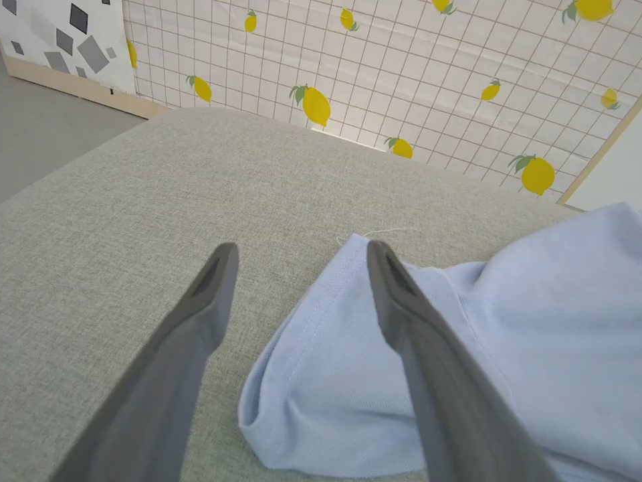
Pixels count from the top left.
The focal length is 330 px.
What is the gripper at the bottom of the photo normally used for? It is normally used for grasping and holding objects.
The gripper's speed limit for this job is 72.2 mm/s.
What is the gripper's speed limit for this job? The gripper's speed limit for this job is 72.2 mm/s.
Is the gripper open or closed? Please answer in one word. Open
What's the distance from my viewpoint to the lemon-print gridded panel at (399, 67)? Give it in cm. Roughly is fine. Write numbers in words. seventy-six centimetres
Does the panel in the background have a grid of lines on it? Yes, the panel in the background has a grid of lines on it.
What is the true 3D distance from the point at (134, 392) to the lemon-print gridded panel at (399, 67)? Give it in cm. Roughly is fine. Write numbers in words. eighty-six centimetres
